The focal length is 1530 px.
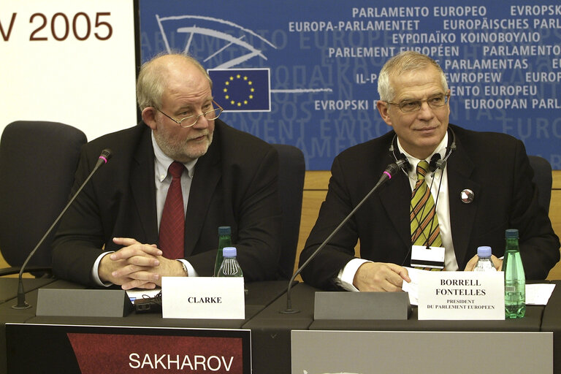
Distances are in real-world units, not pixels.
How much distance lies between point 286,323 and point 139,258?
954 millimetres

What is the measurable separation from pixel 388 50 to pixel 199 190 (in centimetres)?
233

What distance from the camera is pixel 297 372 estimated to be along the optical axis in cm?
382

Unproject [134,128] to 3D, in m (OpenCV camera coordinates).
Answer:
(-0.58, -0.23, 6.09)

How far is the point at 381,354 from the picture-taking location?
12.3ft

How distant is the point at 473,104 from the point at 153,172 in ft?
8.02

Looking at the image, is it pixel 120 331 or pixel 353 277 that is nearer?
pixel 120 331

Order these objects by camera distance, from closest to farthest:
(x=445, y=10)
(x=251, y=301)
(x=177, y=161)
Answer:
(x=251, y=301) → (x=177, y=161) → (x=445, y=10)

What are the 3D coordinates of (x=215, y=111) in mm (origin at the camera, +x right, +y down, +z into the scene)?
(-248, -287, 5797)

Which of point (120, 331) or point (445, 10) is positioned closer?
point (120, 331)

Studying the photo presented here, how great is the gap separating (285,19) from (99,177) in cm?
238

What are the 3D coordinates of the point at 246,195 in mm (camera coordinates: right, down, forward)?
(-128, 32, 5750)

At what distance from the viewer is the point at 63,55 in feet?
27.4

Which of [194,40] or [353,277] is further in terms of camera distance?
[194,40]

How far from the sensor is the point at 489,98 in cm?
770

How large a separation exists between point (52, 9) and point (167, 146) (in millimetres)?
2771

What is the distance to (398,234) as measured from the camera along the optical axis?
5.48 meters

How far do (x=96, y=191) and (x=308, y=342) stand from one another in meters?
2.14

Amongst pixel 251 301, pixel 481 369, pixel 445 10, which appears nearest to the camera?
pixel 481 369

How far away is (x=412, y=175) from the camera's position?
222 inches

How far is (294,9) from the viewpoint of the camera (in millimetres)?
7867

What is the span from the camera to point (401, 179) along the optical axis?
5586 mm

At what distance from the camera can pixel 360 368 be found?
3748 millimetres
